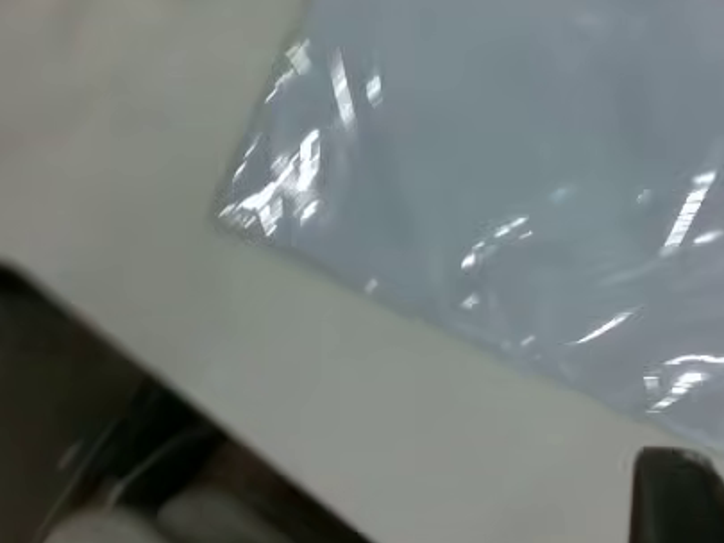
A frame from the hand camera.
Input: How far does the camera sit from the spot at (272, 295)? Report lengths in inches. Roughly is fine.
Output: Roughly 24 inches
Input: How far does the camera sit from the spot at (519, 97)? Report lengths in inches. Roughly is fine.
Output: Roughly 22 inches
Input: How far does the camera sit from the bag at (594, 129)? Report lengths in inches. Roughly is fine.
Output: Roughly 21 inches
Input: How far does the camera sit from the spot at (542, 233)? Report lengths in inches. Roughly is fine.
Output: Roughly 22 inches
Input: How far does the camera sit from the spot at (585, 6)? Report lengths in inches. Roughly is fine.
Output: Roughly 21 inches
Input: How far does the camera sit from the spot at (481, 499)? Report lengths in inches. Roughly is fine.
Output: Roughly 22 inches
